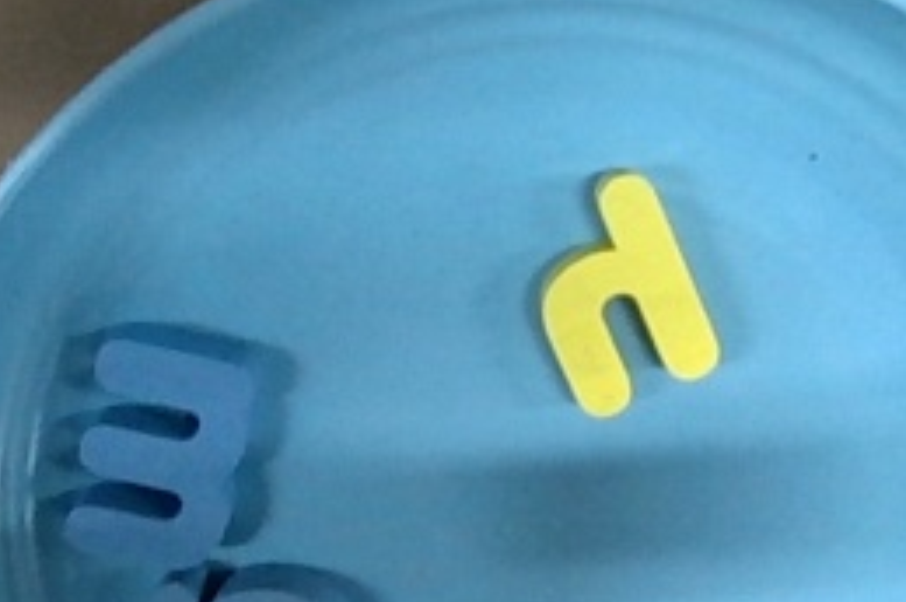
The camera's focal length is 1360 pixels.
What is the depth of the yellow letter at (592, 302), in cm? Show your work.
Real size ≈ 2.3 cm
Endpoints: (542, 324), (684, 264)
Size in pixels = sqrt((684 - 542)^2 + (324 - 264)^2) = 154 px
Distance from the camera = focal length * real size / size in pixels = 1360 * 2.3 / 154 = 20.3 cm
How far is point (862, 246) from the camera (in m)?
0.209
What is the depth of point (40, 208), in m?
0.184
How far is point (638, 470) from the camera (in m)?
0.218
